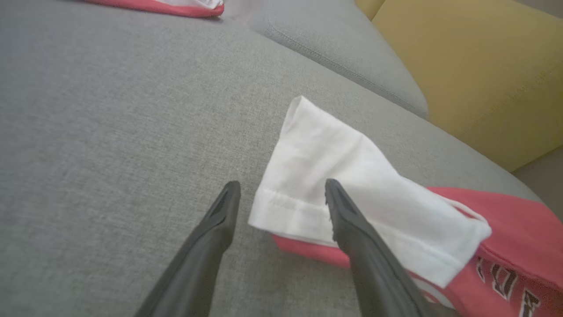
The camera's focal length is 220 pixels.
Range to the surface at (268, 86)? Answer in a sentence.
That's 21.4 cm.
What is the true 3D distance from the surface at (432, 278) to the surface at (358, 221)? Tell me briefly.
Estimated: 7.5 cm.
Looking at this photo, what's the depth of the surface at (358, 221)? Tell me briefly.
Maybe 7.8 cm.
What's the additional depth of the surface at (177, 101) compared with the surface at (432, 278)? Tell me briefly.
Approximately 4.2 cm.
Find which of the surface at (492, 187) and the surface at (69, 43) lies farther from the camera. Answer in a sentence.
The surface at (492, 187) lies farther out.
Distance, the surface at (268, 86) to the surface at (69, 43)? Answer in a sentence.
I'd say 15.9 cm.
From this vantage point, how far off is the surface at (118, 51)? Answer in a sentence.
The surface at (118, 51) sits about 16.3 cm away.
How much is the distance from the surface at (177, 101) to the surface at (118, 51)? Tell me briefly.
6.9 cm
